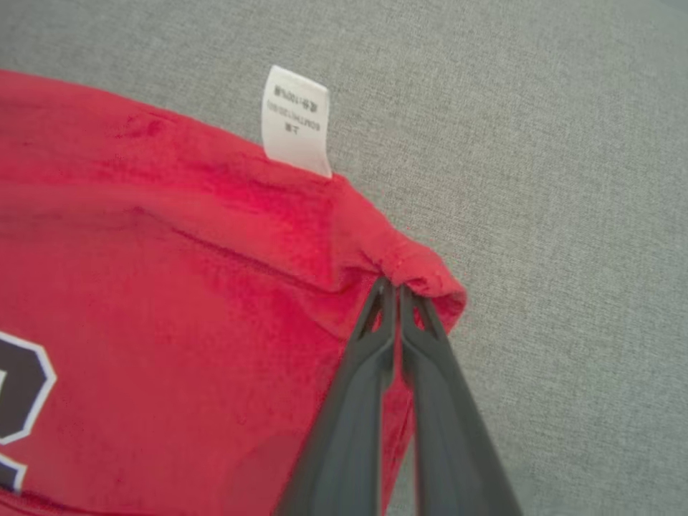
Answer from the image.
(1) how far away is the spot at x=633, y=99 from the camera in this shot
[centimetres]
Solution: The spot at x=633, y=99 sits about 19.8cm away.
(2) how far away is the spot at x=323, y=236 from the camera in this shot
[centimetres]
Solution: The spot at x=323, y=236 sits about 16.0cm away.
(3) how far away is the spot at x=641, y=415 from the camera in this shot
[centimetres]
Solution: The spot at x=641, y=415 sits about 15.6cm away.
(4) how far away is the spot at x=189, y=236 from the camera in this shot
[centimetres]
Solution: The spot at x=189, y=236 sits about 16.3cm away.
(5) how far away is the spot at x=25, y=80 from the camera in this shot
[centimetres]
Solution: The spot at x=25, y=80 sits about 16.9cm away.
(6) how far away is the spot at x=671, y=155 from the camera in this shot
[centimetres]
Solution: The spot at x=671, y=155 sits about 19.0cm away.
